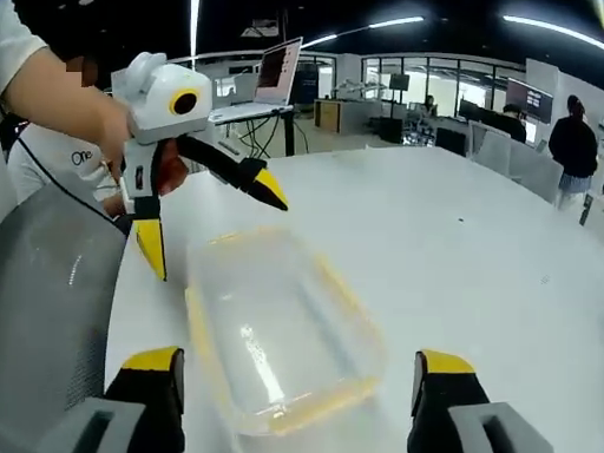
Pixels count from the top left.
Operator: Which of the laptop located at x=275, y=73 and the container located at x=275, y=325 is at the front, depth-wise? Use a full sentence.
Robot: Looking at the laptop located at x=275, y=73 and the container located at x=275, y=325, what sits nearer the lens is the container.
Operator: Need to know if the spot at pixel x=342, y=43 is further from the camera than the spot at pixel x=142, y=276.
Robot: yes
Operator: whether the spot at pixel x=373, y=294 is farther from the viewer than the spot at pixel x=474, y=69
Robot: no
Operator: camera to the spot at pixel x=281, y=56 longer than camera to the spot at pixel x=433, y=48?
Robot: no
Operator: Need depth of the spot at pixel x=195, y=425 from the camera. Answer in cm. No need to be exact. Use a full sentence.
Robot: The spot at pixel x=195, y=425 appears at a camera distance of 14 cm.
